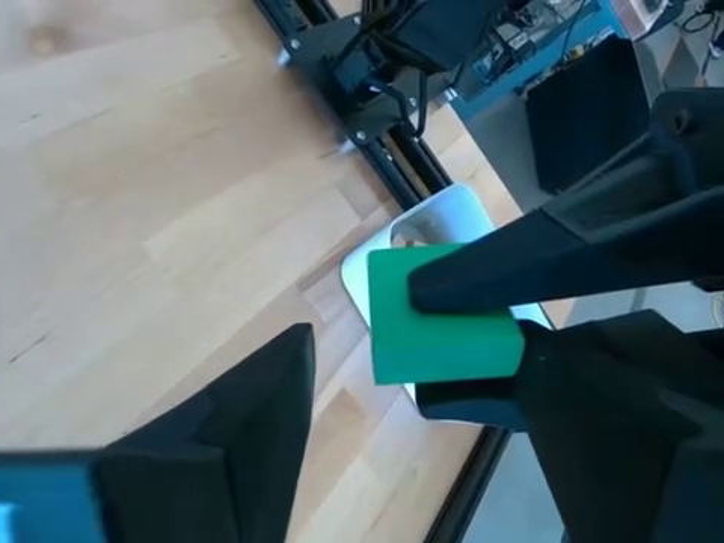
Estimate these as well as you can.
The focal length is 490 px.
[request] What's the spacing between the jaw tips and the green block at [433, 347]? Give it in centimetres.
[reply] 1.2
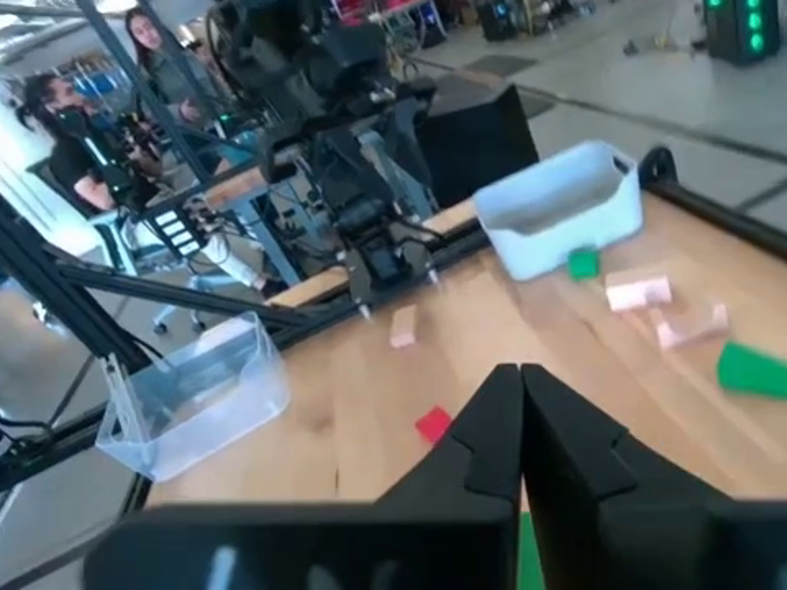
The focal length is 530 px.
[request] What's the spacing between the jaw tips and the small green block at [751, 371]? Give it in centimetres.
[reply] 37.1
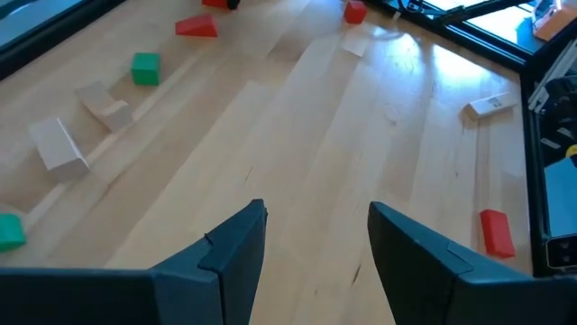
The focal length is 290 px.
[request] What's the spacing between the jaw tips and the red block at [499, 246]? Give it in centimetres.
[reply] 39.2
